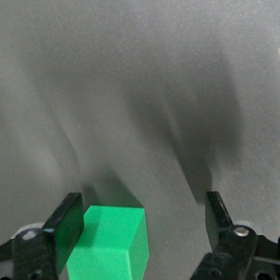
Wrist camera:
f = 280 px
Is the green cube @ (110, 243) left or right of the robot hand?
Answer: Left
